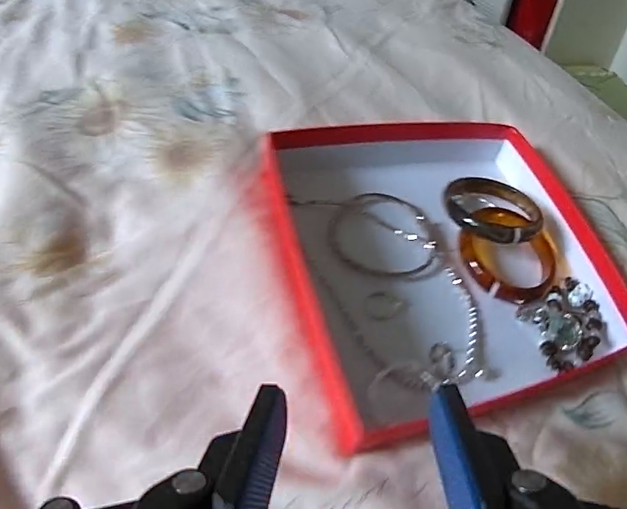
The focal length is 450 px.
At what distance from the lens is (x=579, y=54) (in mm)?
1398

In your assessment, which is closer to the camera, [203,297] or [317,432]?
[317,432]

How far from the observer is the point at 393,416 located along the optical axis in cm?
22.1

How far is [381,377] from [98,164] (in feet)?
0.88

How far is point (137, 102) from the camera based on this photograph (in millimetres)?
374

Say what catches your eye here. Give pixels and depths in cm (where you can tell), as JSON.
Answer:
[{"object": "small ring", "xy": [387, 305]}, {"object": "thin silver bangle", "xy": [387, 243]}, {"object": "amber bangle", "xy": [512, 265]}, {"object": "dark brown bangle", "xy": [494, 209]}, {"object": "beaded brooch", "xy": [571, 331], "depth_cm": 25.3}, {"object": "silver chain", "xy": [475, 327]}]

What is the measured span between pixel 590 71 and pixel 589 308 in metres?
1.65

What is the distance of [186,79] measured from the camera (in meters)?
0.41

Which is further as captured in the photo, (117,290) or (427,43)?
(427,43)

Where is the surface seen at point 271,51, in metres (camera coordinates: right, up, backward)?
(-0.048, 0.215, -0.445)

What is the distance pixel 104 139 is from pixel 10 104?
16.1 cm

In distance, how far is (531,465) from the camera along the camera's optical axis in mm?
200

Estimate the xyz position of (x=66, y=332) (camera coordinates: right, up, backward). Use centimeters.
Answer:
(-15.1, -4.5, -24.4)

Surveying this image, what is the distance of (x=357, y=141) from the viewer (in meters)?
0.32

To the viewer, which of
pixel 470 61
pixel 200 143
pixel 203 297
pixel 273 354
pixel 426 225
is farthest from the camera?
pixel 470 61

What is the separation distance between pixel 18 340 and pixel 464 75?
0.46 meters

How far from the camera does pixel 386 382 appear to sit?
23.3 centimetres

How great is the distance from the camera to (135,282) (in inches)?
10.61
